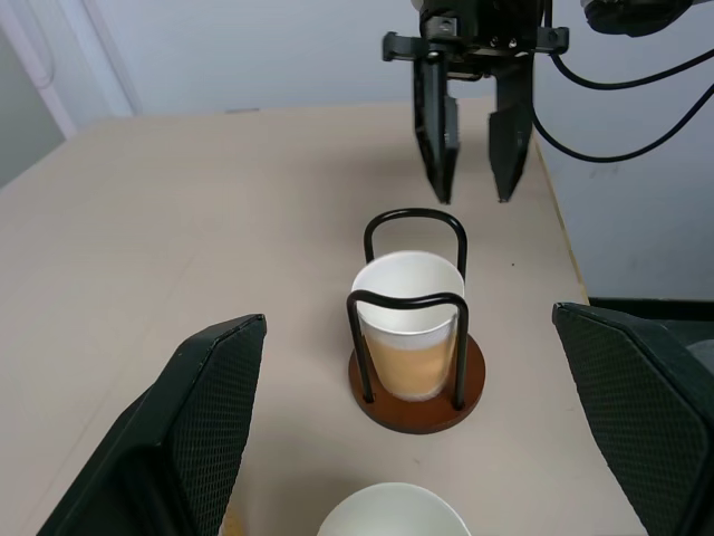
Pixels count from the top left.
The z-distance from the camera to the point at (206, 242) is 47 cm.
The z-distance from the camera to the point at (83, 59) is 80 cm.
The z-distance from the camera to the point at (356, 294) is 25 cm.
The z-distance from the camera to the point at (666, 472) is 7 cm.
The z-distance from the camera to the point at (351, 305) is 25 cm.
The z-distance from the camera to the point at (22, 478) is 30 cm.
